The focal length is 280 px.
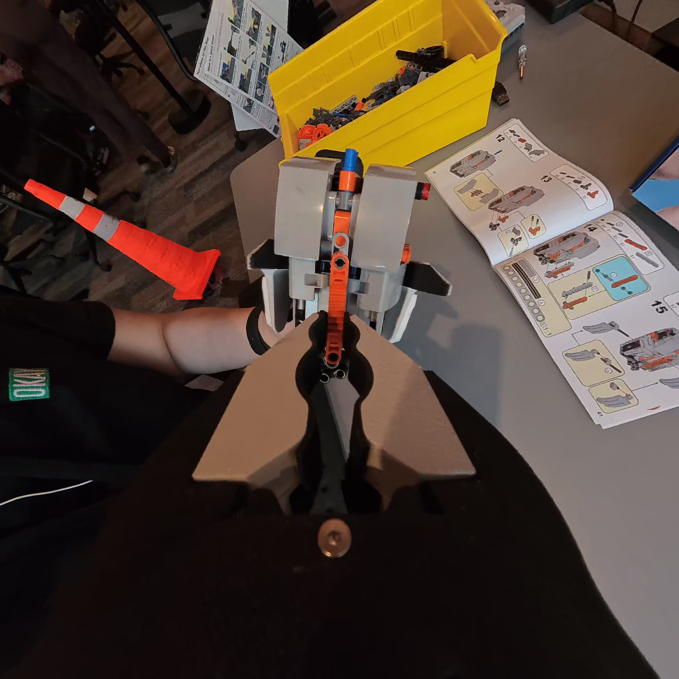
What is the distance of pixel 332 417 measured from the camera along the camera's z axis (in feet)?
1.093

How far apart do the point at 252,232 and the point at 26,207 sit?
210.0cm

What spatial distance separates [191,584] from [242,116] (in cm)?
171.4

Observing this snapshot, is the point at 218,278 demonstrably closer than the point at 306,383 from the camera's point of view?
No

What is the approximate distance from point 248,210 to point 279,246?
17.86 inches

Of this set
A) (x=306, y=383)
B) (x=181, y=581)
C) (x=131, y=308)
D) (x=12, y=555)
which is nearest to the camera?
(x=181, y=581)

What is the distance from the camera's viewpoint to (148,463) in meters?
0.067

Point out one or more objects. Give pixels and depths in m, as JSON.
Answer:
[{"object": "printed sheet", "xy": [246, 62], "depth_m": 1.150}, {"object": "open instruction booklet", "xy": [587, 286], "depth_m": 0.278}, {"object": "yellow bin", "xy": [422, 121], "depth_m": 0.360}, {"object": "orange traffic cone", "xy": [128, 235], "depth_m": 1.308}, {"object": "grey table", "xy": [594, 488], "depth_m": 0.237}]

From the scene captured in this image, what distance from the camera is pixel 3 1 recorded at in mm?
1371

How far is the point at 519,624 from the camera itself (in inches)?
1.61

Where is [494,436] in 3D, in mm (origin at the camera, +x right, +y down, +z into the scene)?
(40, 25, 73)

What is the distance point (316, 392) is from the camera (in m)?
0.343

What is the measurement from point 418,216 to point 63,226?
3.487m

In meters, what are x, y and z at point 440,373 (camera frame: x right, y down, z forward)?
(0.111, 0.037, 0.312)

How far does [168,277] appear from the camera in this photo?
146.0cm

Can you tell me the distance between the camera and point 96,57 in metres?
3.124

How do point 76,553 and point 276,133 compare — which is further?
point 276,133

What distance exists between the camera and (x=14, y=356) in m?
0.262
